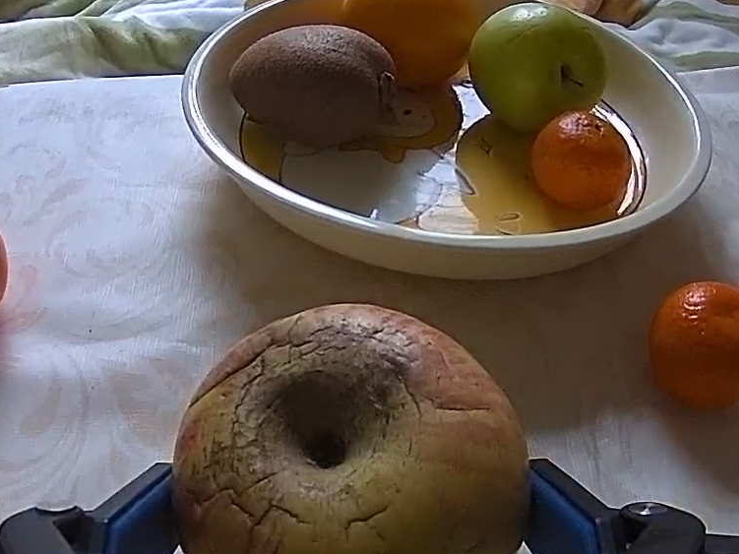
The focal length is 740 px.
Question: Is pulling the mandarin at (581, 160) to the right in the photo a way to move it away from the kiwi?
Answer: yes

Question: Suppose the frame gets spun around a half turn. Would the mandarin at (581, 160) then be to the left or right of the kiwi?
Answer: left

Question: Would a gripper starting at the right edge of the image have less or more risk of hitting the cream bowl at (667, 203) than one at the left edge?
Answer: more

